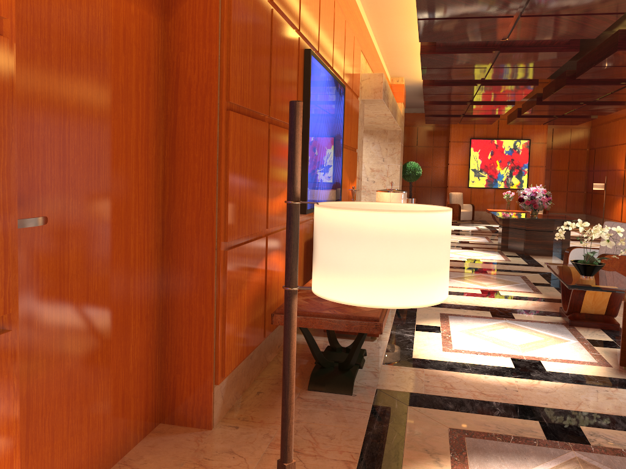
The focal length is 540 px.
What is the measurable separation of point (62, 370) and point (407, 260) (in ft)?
6.10

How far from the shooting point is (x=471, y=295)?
22.6 ft

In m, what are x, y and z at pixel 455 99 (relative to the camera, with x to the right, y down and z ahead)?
(3.27, -2.61, 12.42)

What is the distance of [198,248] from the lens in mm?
3074

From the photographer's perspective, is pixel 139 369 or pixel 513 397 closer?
pixel 139 369

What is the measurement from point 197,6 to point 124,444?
93.4 inches

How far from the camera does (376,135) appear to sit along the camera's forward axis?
49.3 feet

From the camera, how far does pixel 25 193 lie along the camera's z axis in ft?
6.73

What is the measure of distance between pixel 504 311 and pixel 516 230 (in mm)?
5293

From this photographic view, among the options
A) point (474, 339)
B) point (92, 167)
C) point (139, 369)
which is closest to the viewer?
point (92, 167)

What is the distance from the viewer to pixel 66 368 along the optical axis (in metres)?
2.33

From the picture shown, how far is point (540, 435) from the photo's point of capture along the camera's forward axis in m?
3.19

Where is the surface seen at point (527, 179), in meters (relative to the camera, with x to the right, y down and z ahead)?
(7.38, -1.16, 18.65)

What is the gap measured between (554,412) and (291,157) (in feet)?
10.3

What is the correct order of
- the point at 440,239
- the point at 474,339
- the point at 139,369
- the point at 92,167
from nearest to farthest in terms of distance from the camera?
the point at 440,239, the point at 92,167, the point at 139,369, the point at 474,339

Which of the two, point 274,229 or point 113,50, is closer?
point 113,50

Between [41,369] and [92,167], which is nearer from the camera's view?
[41,369]

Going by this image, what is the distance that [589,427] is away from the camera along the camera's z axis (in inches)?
130

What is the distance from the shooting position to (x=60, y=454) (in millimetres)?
2317

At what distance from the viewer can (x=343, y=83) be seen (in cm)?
703

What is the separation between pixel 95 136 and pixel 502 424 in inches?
112

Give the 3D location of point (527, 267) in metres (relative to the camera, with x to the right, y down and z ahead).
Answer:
(3.65, 0.93, 9.20)

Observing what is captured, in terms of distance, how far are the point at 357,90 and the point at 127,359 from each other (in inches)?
242
